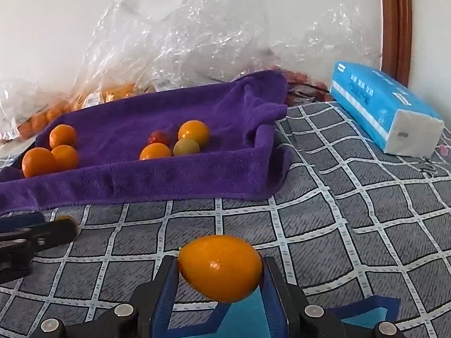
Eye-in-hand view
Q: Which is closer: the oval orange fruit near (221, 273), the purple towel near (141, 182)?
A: The oval orange fruit.
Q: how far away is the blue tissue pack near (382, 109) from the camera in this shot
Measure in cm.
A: 20.9 cm.
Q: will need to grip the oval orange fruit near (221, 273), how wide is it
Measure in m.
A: 0.036 m.
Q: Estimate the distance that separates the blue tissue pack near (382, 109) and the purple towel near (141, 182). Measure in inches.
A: 9.7 in.
